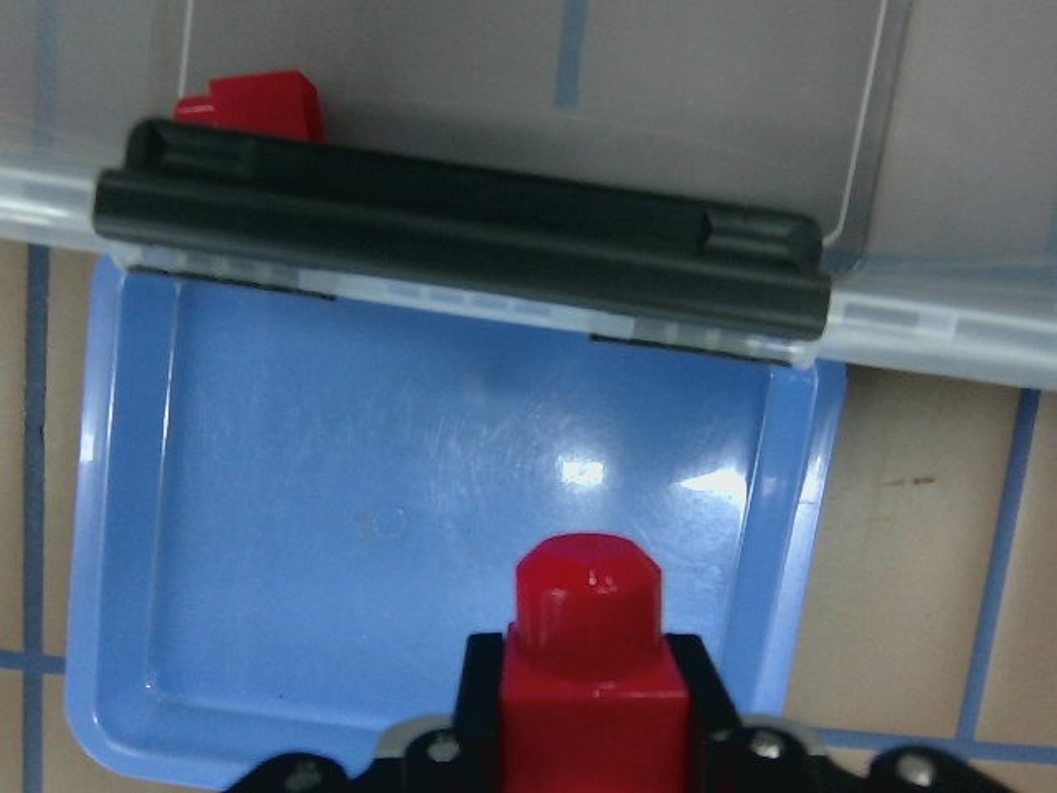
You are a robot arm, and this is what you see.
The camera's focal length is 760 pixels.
Looking at the picture, what's the actual width of the black latch? I need it in cm.
The estimated width of the black latch is 3.0 cm.
Is the tray or the block the nearer one?
The tray and the block differ in depth, and the closer of them is the block.
Along the viewing direction, how far away is the black latch? I need it in cm.
From the viewpoint of this photo, the black latch is 18.6 cm away.
Work out how long the black latch is. I need it in cm.
The longest side of the black latch is approximately 17.8 cm.
